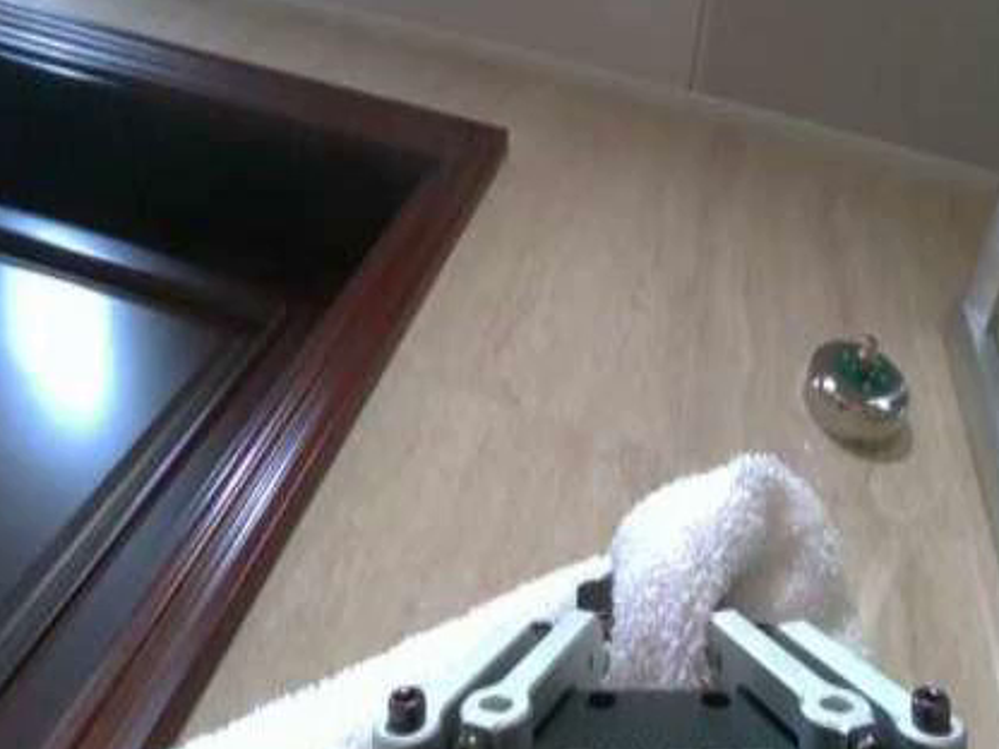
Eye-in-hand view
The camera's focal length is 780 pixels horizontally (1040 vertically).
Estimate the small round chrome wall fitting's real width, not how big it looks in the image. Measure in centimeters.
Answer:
Roughly 8.4 centimeters.
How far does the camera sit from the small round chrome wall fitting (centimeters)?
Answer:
Around 65.6 centimeters.
